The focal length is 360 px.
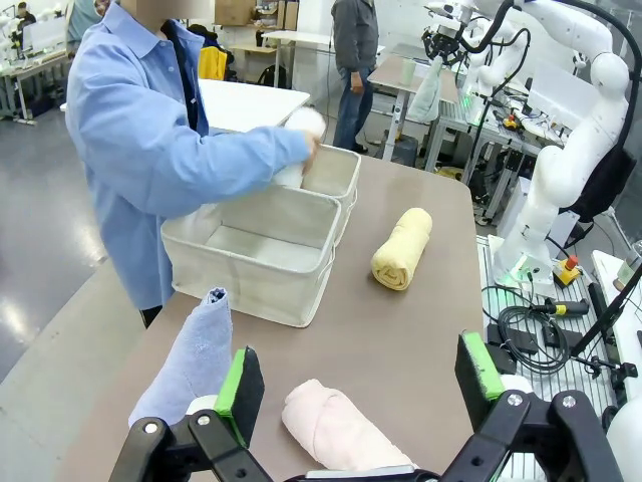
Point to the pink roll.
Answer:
[331, 427]

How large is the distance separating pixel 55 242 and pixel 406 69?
254.7 centimetres

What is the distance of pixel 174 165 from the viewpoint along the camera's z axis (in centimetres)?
47.9

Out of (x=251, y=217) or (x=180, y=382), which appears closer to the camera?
(x=180, y=382)

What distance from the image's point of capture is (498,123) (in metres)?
2.207

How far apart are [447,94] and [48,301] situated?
266.6 centimetres

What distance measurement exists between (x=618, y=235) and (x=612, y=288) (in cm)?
285.0

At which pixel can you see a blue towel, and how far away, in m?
(192,355), 0.411 m

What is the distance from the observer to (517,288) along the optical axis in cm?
97.3

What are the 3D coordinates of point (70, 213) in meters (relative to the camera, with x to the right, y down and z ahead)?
(-1.783, -0.235, 2.164)

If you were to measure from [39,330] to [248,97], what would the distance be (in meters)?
1.570

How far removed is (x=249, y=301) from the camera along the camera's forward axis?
24.21 inches

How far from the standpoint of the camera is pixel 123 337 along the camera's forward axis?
58.69 inches

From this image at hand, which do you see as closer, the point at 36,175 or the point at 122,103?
the point at 122,103

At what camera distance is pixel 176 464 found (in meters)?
0.088

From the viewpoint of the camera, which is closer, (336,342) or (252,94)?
(336,342)

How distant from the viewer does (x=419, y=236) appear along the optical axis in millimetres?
758

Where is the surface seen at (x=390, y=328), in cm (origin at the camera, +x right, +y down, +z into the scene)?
(13.1, 15.3, 65.4)

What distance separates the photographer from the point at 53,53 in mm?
2906
